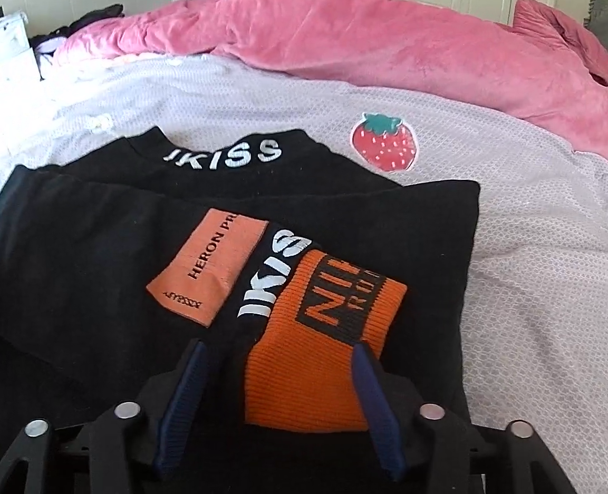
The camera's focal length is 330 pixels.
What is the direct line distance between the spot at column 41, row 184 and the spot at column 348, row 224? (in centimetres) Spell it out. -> twenty-five centimetres
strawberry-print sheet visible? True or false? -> true
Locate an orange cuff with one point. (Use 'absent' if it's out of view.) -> column 314, row 343
